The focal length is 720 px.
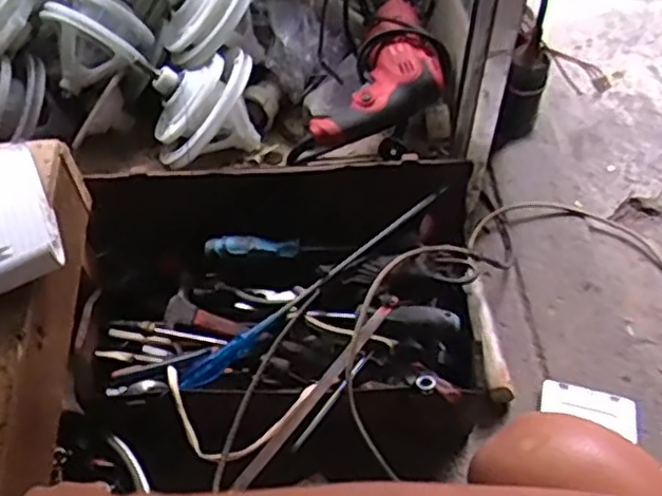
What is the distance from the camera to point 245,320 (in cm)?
85.0

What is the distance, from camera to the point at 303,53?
939mm

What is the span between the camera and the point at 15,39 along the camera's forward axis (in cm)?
89.6

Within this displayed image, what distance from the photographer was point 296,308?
834 mm

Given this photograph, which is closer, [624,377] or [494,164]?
[624,377]

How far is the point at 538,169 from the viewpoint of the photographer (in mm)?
1129

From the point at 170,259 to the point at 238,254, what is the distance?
0.088 metres

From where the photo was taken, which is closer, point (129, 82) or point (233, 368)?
point (233, 368)

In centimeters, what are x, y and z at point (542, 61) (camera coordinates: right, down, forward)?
(27.2, -24.3, 95.9)

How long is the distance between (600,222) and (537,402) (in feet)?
1.029

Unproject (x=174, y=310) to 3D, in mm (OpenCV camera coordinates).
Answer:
(-189, 75, 850)

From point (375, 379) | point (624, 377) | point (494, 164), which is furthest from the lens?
point (494, 164)

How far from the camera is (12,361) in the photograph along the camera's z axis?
23.25 inches

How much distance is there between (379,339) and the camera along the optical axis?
79.8cm

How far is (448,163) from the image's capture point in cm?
82.7

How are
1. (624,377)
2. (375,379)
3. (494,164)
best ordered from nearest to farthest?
(375,379)
(624,377)
(494,164)

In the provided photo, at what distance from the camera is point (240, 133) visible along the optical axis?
895 millimetres

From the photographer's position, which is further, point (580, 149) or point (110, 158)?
point (580, 149)

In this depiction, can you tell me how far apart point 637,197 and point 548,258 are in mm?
196

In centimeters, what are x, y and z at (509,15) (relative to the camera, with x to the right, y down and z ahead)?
(16.7, -22.1, 69.6)

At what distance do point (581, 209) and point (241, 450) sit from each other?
2.081 ft

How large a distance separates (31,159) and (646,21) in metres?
1.126

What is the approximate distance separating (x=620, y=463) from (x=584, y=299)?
598 mm
